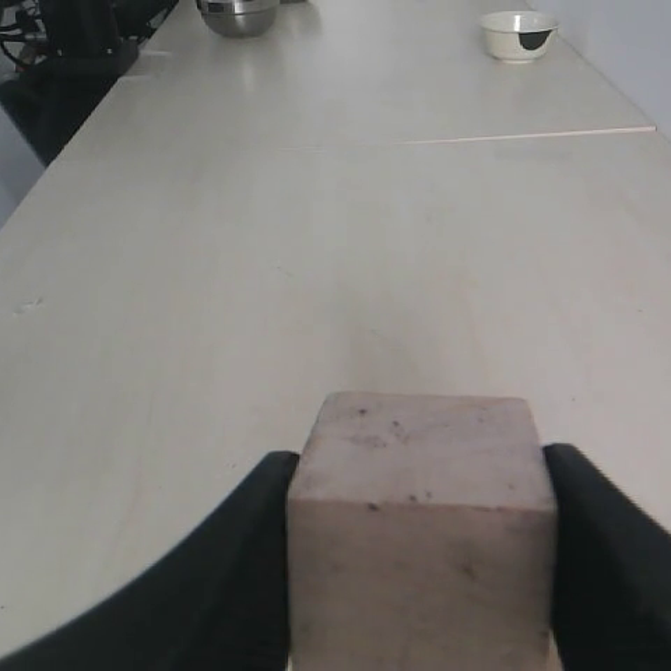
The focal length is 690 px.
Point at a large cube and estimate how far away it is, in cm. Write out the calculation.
Pixel: (421, 513)
Endpoints: (288, 531), (555, 531)
Size in the image = 555 - 288 = 267 px
True size ≈ 3.6 cm
Distance = focal length × true size / size in the image = 690 × 3.6 / 267 = 9.3 cm
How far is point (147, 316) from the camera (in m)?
0.540
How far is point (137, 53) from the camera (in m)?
1.091
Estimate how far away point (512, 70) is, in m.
0.995
